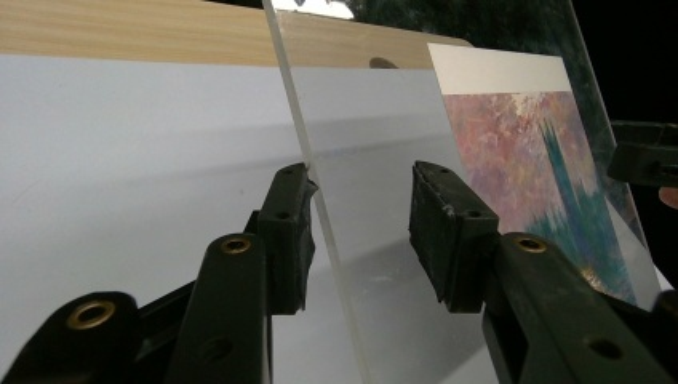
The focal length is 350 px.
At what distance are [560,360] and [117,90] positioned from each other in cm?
25.2

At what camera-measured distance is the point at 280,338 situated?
188mm

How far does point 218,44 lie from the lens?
0.300 meters

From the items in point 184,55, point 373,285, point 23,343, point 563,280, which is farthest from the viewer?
point 184,55

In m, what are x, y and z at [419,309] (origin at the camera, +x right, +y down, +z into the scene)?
(0.028, 0.041, 0.120)

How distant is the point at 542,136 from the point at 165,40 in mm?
279

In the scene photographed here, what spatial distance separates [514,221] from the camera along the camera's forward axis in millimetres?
164

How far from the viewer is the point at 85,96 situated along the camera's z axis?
0.666ft

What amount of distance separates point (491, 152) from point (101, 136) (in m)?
0.211

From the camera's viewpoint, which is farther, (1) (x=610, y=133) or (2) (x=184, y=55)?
(2) (x=184, y=55)

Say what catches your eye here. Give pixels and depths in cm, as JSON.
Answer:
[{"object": "sheet", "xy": [376, 144], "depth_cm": 12.5}]

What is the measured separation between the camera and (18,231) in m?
0.158

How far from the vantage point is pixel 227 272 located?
0.065m

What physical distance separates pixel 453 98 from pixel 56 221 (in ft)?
0.645

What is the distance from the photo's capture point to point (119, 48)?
0.824 feet

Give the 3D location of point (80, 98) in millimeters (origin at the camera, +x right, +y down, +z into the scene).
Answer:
(-151, -55, 201)

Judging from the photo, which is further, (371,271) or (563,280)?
(371,271)

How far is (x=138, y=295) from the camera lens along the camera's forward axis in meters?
0.167
